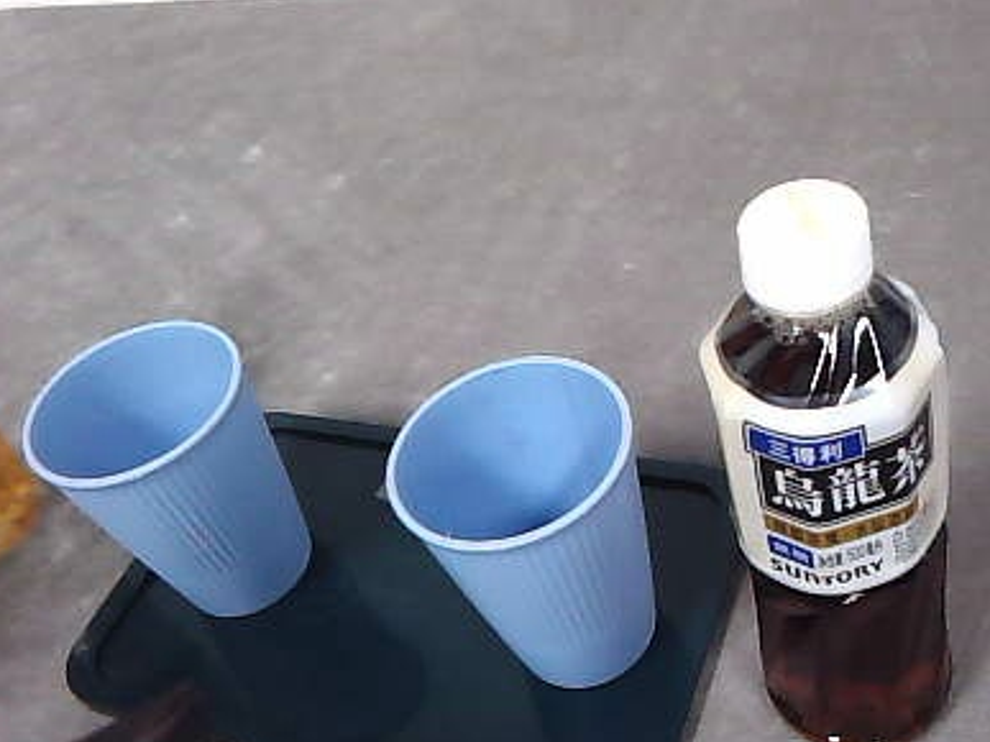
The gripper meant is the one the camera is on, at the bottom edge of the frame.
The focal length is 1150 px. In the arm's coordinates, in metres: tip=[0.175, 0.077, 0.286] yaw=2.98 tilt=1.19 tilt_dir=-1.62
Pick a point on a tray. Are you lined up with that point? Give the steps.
Tray: at (405, 727)
Where the gripper would land, going straight down: below the image
Offset right in the image ≈ -0.143 m
Offset up in the image ≈ 0.168 m
Image right, in the arm's axes = (cos(yaw), sin(yaw)) = (cos(2.98), sin(2.98)) = (-0.987, 0.161)
Image up, in the arm's axes = (-sin(yaw), cos(yaw)) = (-0.161, -0.987)
Move = offset right × image right + offset up × image up = -0.143 × (-0.987, 0.161) + 0.168 × (-0.161, -0.987) = (0.114, -0.189) m
Target = tip + move = (0.175, 0.077) + (0.114, -0.189) = (0.289, -0.112) m
Length of the move = √(0.114² + (-0.189)²) = 0.221 m
Lined up (within 0.02 m)? 0.221 ≥ 0.02, so no
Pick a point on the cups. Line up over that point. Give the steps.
Cups: at (170, 461)
Where the gripper would land, going straight down: below the image
Offset right in the image ≈ -0.195 m
Offset up in the image ≈ 0.218 m
Image right, in the arm's axes = (cos(yaw), sin(yaw)) = (cos(2.98), sin(2.98)) = (-0.987, 0.161)
Image up, in the arm's axes = (-sin(yaw), cos(yaw)) = (-0.161, -0.987)
Move = offset right × image right + offset up × image up = -0.195 × (-0.987, 0.161) + 0.218 × (-0.161, -0.987) = (0.157, -0.247) m
Target = tip + move = (0.175, 0.077) + (0.157, -0.247) = (0.332, -0.170) m
Length of the move = √(0.157² + (-0.247)²) = 0.293 m
Lined up before moving (within 0.02 m)? 0.293 ≥ 0.02, so no
